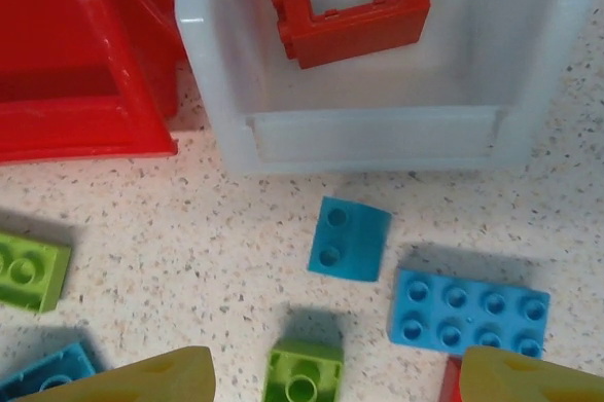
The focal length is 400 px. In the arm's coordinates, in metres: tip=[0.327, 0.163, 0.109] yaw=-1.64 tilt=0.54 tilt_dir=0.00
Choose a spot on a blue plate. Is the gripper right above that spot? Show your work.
Blue plate: at (468, 311)
Going straight down, the gripper lands at: (344, 307)
Error right in the image ≈ 0.052 m
Error up in the image ≈ 0.002 m
Image right, in the arm's axes = (cos(yaw), sin(yaw)) = (cos(-1.64), sin(-1.64)) = (-0.069, -0.998)
Image up, in the arm's axes = (-sin(yaw), cos(yaw)) = (0.998, -0.069)
Move = error right × image right + error up × image up = 0.052 × (-0.069, -0.998) + 0.002 × (0.998, -0.069) = (-0.002, -0.052) m
Goal = tip + move = (0.327, 0.163) + (-0.002, -0.052) = (0.325, 0.111) m
Length of the move = √((-0.002)² + (-0.052)²) = 0.052 m
Lined up (within 0.02 m)? 0.052 ≥ 0.02, so no
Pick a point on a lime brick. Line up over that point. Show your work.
Lime brick: at (300, 388)
Going straight down, the gripper lands at: (344, 307)
Error right in the image ≈ -0.019 m
Error up in the image ≈ -0.030 m
Image right, in the arm's axes = (cos(yaw), sin(yaw)) = (cos(-1.64), sin(-1.64)) = (-0.069, -0.998)
Image up, in the arm's axes = (-sin(yaw), cos(yaw)) = (0.998, -0.069)
Move = error right × image right + error up × image up = -0.019 × (-0.069, -0.998) + (-0.030) × (0.998, -0.069) = (-0.029, 0.021) m
Goal = tip + move = (0.327, 0.163) + (-0.029, 0.021) = (0.298, 0.184) m
Length of the move = √((-0.029)² + 0.021²) = 0.036 m
Lined up before moving (within 0.02 m)? 0.036 ≥ 0.02, so no
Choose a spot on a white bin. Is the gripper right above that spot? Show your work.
White bin: at (376, 136)
Going straight down, the gripper lands at: (344, 307)
Error right in the image ≈ 0.013 m
Error up in the image ≈ 0.070 m
Image right, in the arm's axes = (cos(yaw), sin(yaw)) = (cos(-1.64), sin(-1.64)) = (-0.069, -0.998)
Image up, in the arm's axes = (-sin(yaw), cos(yaw)) = (0.998, -0.069)
Move = error right × image right + error up × image up = 0.013 × (-0.069, -0.998) + 0.070 × (0.998, -0.069) = (0.069, -0.018) m
Goal = tip + move = (0.327, 0.163) + (0.069, -0.018) = (0.396, 0.145) m
Length of the move = √(0.069² + (-0.018)²) = 0.071 m
Lined up (within 0.02 m)? 0.071 ≥ 0.02, so no
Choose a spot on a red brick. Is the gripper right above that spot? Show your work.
Red brick: at (353, 11)
Going straight down, the gripper lands at: (344, 307)
Error right in the image ≈ 0.005 m
Error up in the image ≈ 0.124 m
Image right, in the arm's axes = (cos(yaw), sin(yaw)) = (cos(-1.64), sin(-1.64)) = (-0.069, -0.998)
Image up, in the arm's axes = (-sin(yaw), cos(yaw)) = (0.998, -0.069)
Move = error right × image right + error up × image up = 0.005 × (-0.069, -0.998) + 0.124 × (0.998, -0.069) = (0.123, -0.014) m
Goal = tip + move = (0.327, 0.163) + (0.123, -0.014) = (0.450, 0.149) m
Length of the move = √(0.123² + (-0.014)²) = 0.124 m
Lined up (within 0.02 m)? 0.124 ≥ 0.02, so no
